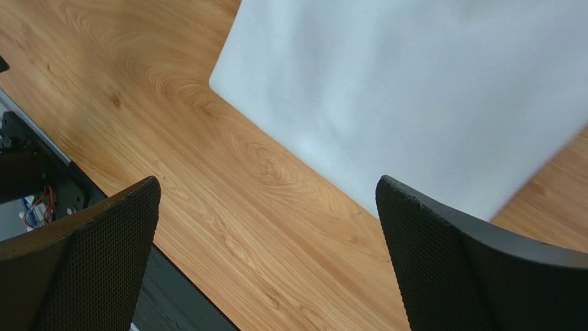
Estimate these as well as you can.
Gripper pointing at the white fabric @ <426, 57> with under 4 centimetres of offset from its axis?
No.
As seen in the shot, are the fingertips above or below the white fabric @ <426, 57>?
Below.
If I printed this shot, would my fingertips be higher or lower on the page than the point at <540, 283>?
Higher.
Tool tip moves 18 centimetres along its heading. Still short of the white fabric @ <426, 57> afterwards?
No.
